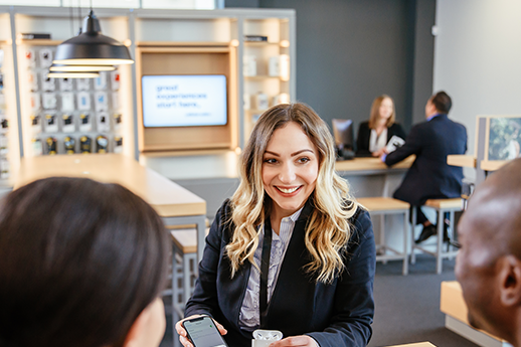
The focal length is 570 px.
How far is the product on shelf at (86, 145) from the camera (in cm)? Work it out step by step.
Edge pixels: (85, 135), (85, 152)
True size ≈ 18.3 cm
Size in the image = 152 − 135 = 17 px
Depth = focal length × true size ÷ size in the image = 570 × 18.3 ÷ 17 = 613.6 cm
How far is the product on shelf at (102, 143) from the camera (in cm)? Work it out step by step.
Edge pixels: (101, 135), (101, 153)
True size ≈ 19.3 cm
Size in the image = 153 − 135 = 18 px
Depth = focal length × true size ÷ size in the image = 570 × 19.3 ÷ 18 = 611.2 cm
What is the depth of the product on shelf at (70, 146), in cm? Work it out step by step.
Edge pixels: (69, 136), (70, 154)
True size ≈ 18.9 cm
Size in the image = √((70 − 69)² + (154 − 136)²) = 18 px
Depth = focal length × true size ÷ size in the image = 570 × 18.9 ÷ 18 = 598.5 cm
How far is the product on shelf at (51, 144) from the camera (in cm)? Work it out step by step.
Edge pixels: (51, 136), (51, 154)
True size ≈ 18.8 cm
Size in the image = 154 − 136 = 18 px
Depth = focal length × true size ÷ size in the image = 570 × 18.8 ÷ 18 = 595.3 cm
